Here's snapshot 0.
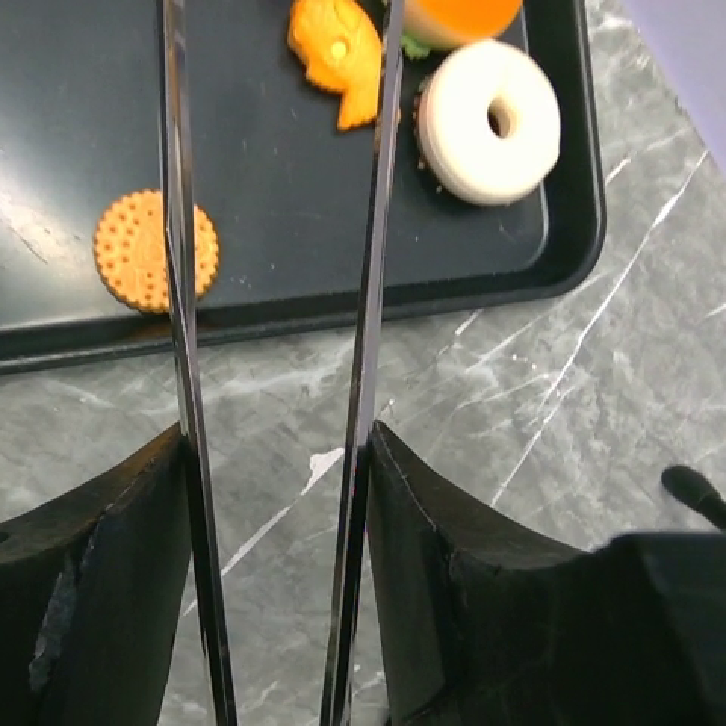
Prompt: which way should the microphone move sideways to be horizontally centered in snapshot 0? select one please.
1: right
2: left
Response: 2

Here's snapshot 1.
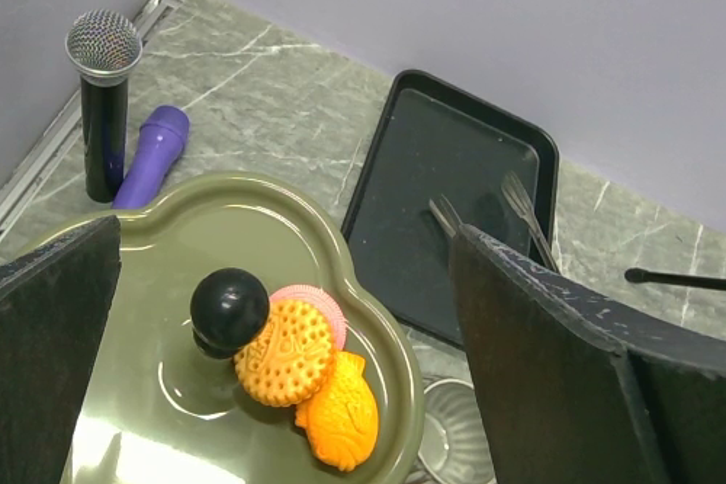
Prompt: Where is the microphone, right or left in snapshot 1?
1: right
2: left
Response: 2

